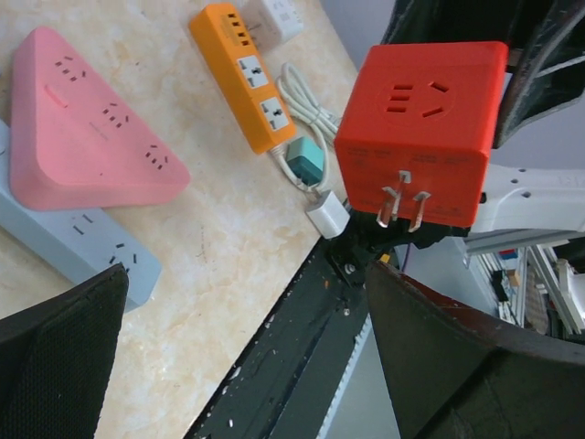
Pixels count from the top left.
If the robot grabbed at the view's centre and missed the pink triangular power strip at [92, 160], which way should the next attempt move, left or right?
left
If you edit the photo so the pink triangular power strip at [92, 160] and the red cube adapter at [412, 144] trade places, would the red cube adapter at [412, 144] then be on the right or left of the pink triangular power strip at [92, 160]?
left
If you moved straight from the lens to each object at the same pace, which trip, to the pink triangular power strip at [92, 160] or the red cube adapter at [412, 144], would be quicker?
the red cube adapter
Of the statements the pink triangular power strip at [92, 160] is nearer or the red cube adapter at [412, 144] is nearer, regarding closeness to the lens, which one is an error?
the pink triangular power strip is nearer
